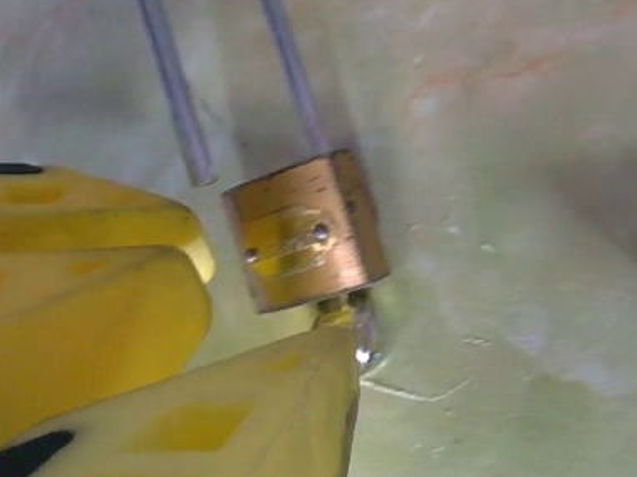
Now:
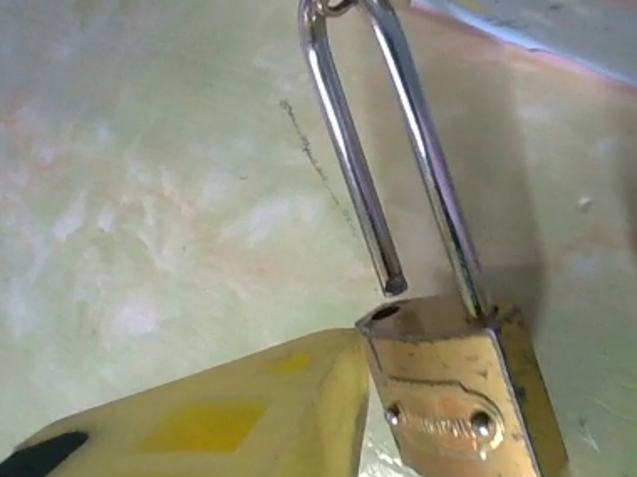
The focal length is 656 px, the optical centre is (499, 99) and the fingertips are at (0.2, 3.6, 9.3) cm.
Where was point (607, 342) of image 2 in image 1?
[451, 154]
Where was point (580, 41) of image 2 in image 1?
out of view
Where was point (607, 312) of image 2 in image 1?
[447, 132]
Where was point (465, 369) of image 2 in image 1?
[307, 189]
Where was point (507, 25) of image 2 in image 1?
out of view
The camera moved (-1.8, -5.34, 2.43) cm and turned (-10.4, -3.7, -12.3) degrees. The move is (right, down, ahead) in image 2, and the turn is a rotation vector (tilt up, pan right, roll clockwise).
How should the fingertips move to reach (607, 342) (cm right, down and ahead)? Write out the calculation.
In image 1: (451, 154)
Lens distortion: small
With the camera's turn undone = (451, 154) rotated by (10.4, 3.7, 12.3) degrees = (495, 29)
Disparity in y = 29 − 342 = -313 px
Pixels from centre = 29 − 99 = -70 px
Depth = (focal length × move down − pixels from centre × move ahead) ÷ disparity = (656 × (-5.34) − (-70) × 2.43) ÷ (-313) = (-3503.04 − (-170.1)) ÷ (-313) = -3332.94 ÷ (-313) = 10.6 cm
Right of the camera = (x − centre x) × depth ÷ focal length = (607 − 499) × 10.6 ÷ 656 = 1.7 cm
Down from the camera = (y − centre y) × depth ÷ focal length = (342 − 99) × 10.6 ÷ 656 = 3.9 cm
From the fingertips = (right, down, depth) − fingertips = (1.7, 3.9, 10.6) − (0.2, 3.6, 9.3) = (1.5, 0.3, 1.3) cm
Is that point where the fingertips would close? maybe
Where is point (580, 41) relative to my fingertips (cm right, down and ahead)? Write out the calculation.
In image 1: out of view, so can't triangulate
Depth ≈ 8.8 cm
Right of the camera = (x − centre x) × depth ÷ focal length = (580 − 499) × 8.8 ÷ 656 = 1.1 cm
Down from the camera = (y − centre y) × depth ÷ focal length = (41 − 99) × 8.8 ÷ 656 = -0.8 cm
From the fingertips = (right, down, depth) − fingertips = (1.1, -0.8, 8.8) − (0.2, 3.6, 9.3) = (0.9, -4.4, -0.5) cm
Is that point where the fingertips would close? no
